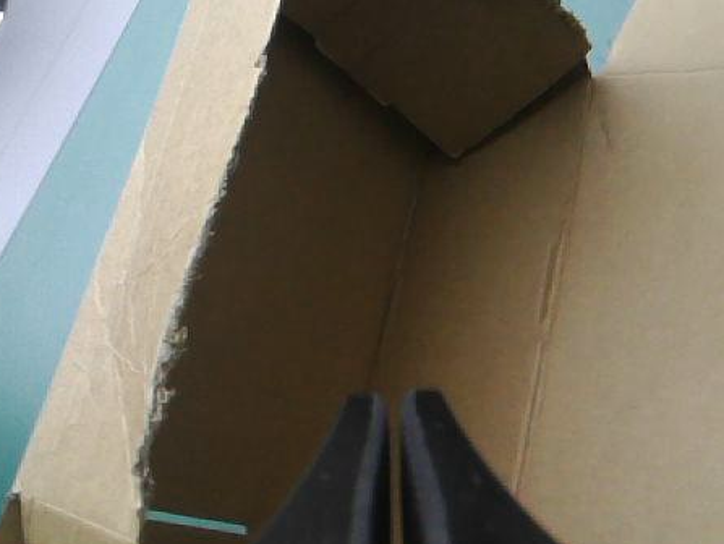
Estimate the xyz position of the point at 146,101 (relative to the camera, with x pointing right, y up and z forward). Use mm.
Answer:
(-180, 144, 674)

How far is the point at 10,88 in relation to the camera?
8.212ft

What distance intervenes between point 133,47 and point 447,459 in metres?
0.697

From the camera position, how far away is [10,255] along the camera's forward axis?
0.678 m

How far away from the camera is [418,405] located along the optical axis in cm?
11.2

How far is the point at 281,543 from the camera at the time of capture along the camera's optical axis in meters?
0.080

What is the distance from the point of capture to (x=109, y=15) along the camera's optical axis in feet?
7.868

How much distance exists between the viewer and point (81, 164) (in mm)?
683

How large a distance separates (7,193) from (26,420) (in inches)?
73.83

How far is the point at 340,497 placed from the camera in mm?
88

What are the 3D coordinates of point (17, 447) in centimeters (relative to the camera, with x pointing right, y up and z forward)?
(-23.9, -12.1, 57.2)

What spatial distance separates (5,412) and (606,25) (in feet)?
1.596

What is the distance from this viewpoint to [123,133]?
0.671 m

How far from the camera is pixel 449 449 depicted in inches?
3.82

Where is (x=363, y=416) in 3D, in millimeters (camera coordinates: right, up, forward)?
(0, -19, 108)
